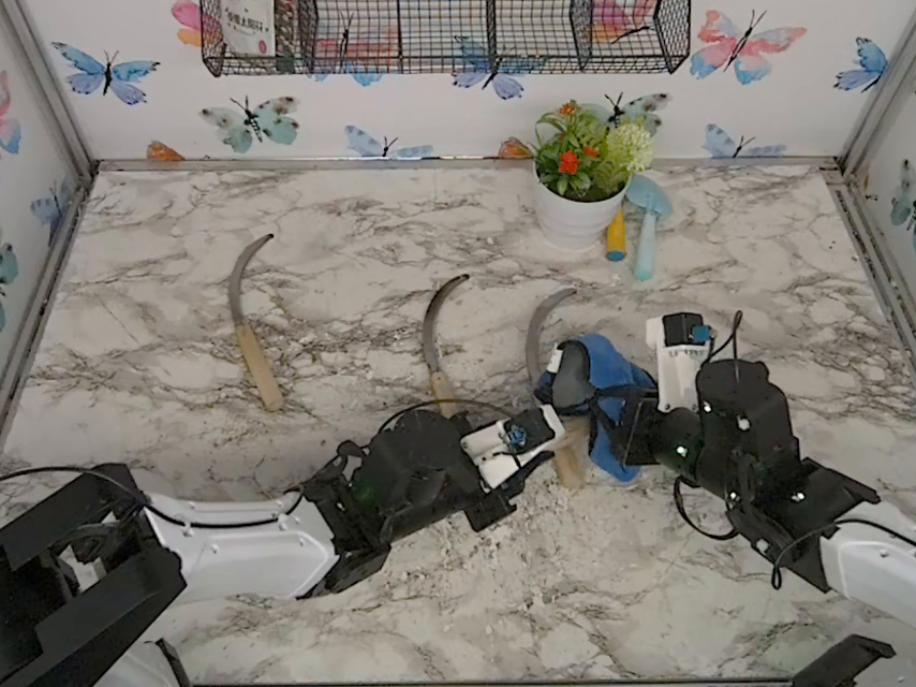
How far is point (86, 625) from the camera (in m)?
0.435
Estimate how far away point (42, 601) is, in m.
0.460
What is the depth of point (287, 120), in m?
1.219
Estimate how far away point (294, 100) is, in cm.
119.7
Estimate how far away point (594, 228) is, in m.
1.106
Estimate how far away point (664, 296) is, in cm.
108.0
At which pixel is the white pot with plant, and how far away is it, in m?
(584, 169), 1.027 m
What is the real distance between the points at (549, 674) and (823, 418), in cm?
45.0
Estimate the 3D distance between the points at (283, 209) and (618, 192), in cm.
47.7
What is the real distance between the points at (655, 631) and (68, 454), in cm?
67.7
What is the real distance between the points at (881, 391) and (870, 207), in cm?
36.0
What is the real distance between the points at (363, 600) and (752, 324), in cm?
59.4
